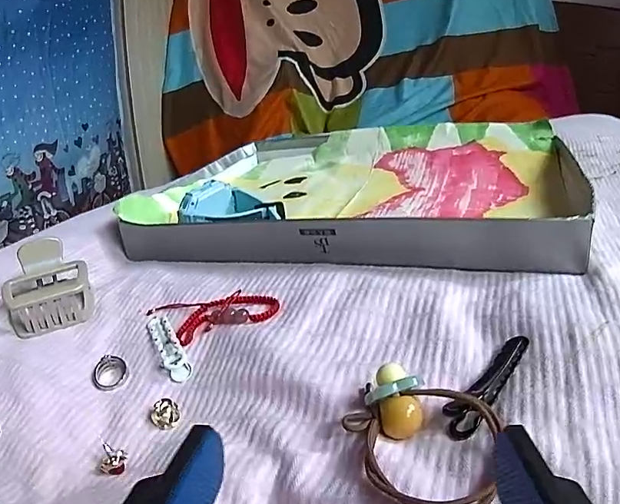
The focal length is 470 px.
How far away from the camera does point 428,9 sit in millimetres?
1379

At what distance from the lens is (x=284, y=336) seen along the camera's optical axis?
23.1cm

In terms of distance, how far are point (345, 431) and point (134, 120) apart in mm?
1452

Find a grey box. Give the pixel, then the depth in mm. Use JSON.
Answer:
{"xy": [358, 247], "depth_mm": 284}

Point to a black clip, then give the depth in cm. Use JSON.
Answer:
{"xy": [485, 386], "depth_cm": 17.1}

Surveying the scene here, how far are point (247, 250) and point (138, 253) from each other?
0.342 feet

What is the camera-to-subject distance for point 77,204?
3.680 feet

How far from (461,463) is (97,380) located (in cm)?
19.3

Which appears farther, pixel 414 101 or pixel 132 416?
pixel 414 101

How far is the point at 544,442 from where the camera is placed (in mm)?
139

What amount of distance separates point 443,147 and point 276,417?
1.180 feet

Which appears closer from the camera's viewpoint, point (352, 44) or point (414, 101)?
point (414, 101)

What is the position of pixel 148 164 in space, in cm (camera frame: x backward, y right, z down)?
(-149.2, -53.6, -29.8)

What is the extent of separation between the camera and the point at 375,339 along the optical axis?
0.724 feet

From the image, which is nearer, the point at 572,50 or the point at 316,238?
the point at 316,238

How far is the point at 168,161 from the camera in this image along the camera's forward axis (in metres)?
1.57

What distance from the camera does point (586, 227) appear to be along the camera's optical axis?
227 millimetres

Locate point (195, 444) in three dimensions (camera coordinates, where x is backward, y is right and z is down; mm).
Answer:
(-98, -27, 42)

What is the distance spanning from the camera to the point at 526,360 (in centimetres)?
17.8
